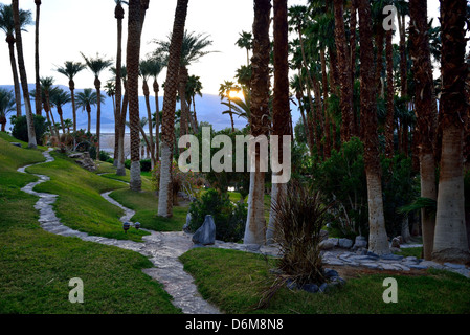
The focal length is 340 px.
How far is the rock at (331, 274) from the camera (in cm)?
657.8
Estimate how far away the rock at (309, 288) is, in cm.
612.5
